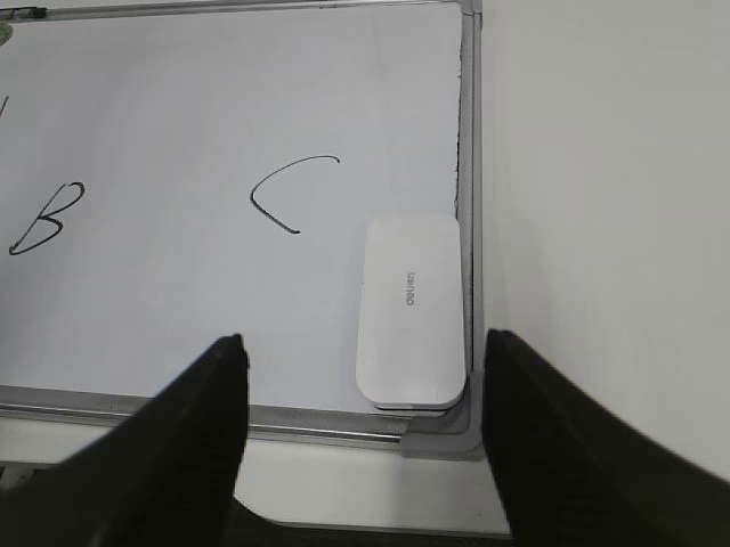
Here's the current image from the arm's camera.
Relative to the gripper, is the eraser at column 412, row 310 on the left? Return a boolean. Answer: False
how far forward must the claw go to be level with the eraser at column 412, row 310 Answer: About 19.0 cm.
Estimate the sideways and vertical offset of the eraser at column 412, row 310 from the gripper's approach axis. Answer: Right by 3.3 cm; down by 9.7 cm.
